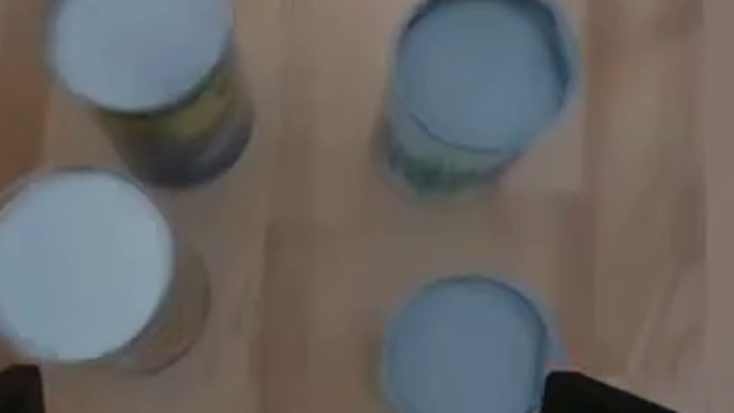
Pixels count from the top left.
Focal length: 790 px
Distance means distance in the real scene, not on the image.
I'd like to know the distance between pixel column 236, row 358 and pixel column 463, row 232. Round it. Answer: approx. 11 centimeters
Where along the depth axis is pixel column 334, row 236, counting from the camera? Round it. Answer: approx. 36 centimeters
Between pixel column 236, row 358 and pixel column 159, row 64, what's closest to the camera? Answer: pixel column 159, row 64
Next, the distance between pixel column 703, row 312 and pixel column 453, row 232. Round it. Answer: approx. 11 centimeters
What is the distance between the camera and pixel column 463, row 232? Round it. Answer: approx. 36 centimeters
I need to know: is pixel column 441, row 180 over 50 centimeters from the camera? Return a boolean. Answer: false
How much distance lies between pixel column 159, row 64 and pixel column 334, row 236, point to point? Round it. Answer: approx. 12 centimeters
